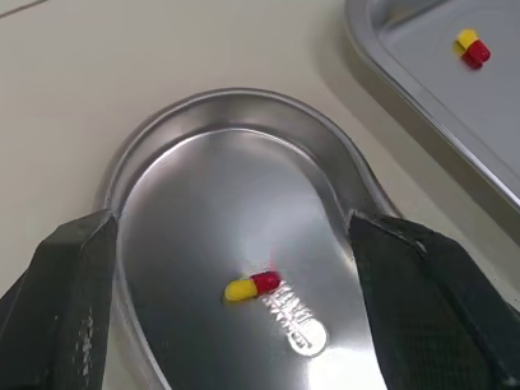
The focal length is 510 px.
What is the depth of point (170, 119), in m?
0.211
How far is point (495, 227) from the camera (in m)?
0.206
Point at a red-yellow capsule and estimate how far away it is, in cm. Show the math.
Pixel: (246, 287)
Opposite edges: (225, 295), (279, 276)
Size in the image = √((279 − 225)² + (295 − 276)²) = 57 px
Physical size ≈ 2.2 cm
Distance = focal length × physical size / size in the image = 510 × 2.2 / 57 = 19.7 cm
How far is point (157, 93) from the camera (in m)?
0.231
